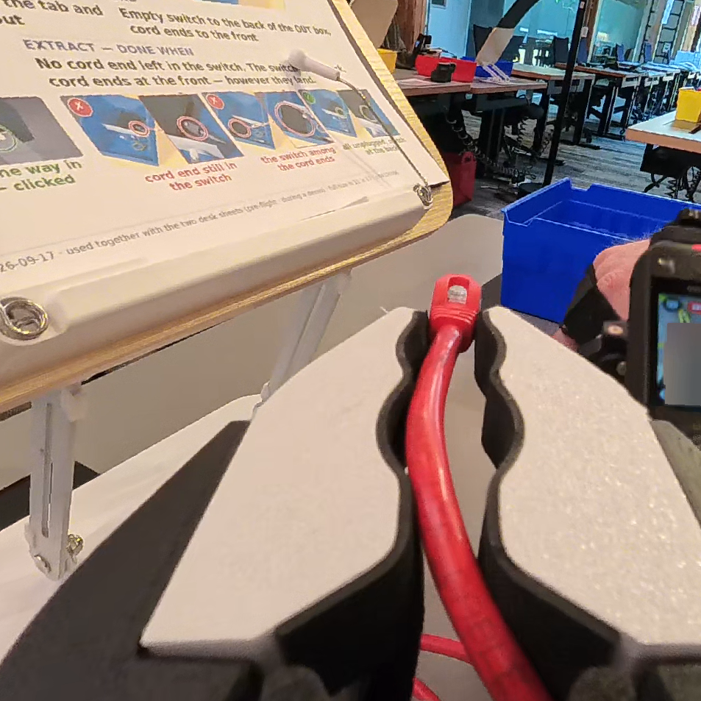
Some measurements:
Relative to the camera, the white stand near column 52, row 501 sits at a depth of 259 mm.
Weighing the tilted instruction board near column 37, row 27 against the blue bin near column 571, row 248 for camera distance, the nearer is the tilted instruction board.
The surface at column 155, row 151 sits 231 mm from the camera.
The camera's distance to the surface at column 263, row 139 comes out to 267 mm.
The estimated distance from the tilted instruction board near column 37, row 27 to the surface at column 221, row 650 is 231 mm.
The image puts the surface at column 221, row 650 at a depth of 65 mm.
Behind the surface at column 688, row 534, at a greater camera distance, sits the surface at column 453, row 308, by 67 mm.
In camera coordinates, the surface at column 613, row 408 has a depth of 90 mm.
